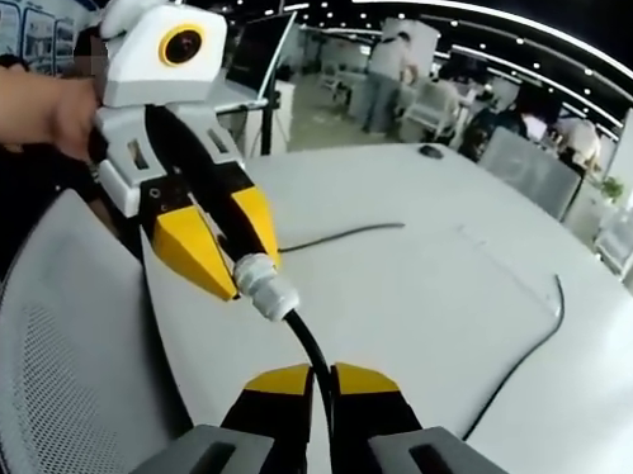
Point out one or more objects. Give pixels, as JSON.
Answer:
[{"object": "cable gland", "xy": [265, 284]}, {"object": "black cable", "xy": [306, 344]}]

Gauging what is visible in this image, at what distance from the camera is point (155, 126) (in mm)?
140

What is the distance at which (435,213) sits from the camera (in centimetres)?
57.2

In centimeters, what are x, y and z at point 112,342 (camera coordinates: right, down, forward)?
(-21.3, 11.1, 20.4)

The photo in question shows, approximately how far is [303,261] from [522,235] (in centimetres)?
61.3

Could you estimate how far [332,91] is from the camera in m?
4.339

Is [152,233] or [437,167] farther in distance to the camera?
[437,167]

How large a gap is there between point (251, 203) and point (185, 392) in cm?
21.7

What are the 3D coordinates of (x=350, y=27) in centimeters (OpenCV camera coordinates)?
(76.7, -457.3, 449.6)

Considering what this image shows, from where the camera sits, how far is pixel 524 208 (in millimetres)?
735

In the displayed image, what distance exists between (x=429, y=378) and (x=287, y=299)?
257mm

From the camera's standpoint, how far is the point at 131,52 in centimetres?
9.1

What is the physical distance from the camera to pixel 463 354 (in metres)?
0.295

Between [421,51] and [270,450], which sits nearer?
[270,450]

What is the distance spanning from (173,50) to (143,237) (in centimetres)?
35.2

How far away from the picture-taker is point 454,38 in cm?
391.2

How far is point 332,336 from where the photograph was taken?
303 mm

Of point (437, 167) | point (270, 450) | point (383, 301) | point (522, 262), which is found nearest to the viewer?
point (270, 450)
